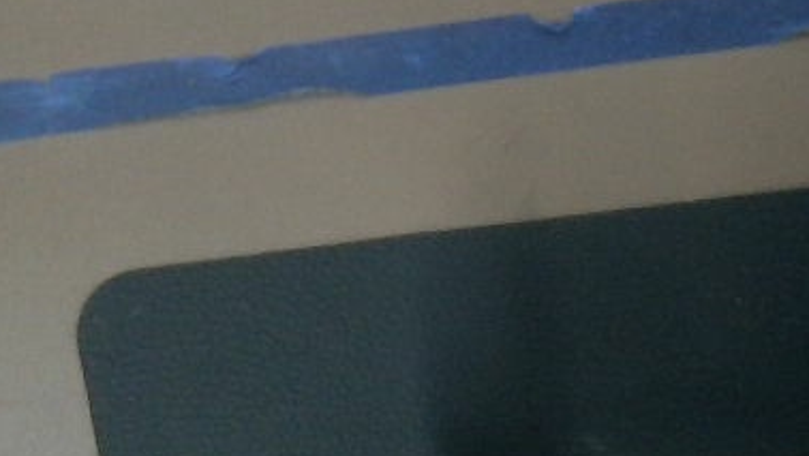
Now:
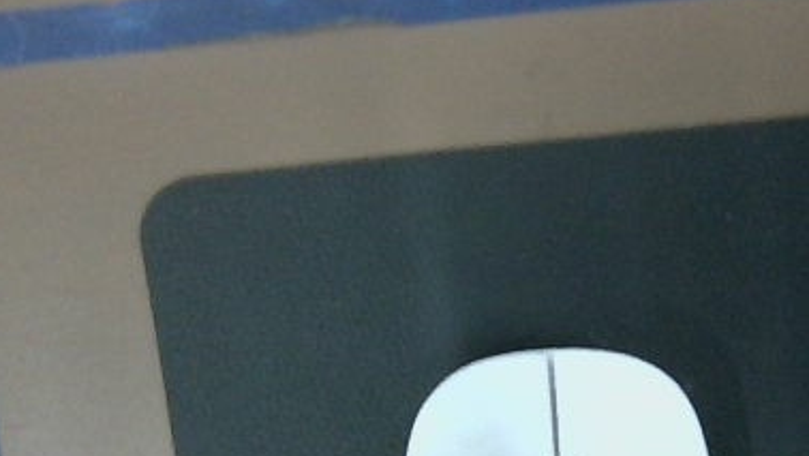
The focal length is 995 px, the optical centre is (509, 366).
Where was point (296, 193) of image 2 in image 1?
[251, 286]
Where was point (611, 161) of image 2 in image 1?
[604, 241]
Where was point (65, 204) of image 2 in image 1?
out of view
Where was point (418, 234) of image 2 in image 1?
[389, 328]
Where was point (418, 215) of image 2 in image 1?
[388, 307]
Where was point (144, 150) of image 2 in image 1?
[80, 243]
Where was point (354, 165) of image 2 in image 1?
[315, 254]
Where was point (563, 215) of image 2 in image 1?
[552, 302]
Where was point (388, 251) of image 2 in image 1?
[356, 348]
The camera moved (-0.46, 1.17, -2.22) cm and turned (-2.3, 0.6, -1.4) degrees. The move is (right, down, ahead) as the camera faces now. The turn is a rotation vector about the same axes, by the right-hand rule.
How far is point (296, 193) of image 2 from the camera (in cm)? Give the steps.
In image 1: (251, 286)
Lens distortion: small
Without the rotation = (251, 286) rotated by (2.3, -0.6, 1.4) degrees = (241, 239)
Shift in x = 241 - 296 = -55 px
Pixels from centre = 241 - 509 = -268 px
Depth = (focal length · move right - pixels from centre · move ahead) / shift = (995 · (-0.46) - (-268) · (-2.22)) / (-55) = (-457.7 - 594.96) / (-55) = -1052.66 / (-55) = 19.1 cm
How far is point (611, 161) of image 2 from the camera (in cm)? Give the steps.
In image 1: (604, 241)
Lens distortion: small
Without the rotation = (604, 241) rotated by (2.3, -0.6, 1.4) degrees = (598, 203)
Shift in y = 203 - 161 = 42 px
Pixels from centre = 203 - 366 = -163 px
Depth = (focal length · move down - pixels from centre · move ahead) / shift = (995 · 1.17 - (-163) · (-2.22)) / 42 = (1164.15 - 361.86) / 42 = 802.29 / 42 = 19.1 cm
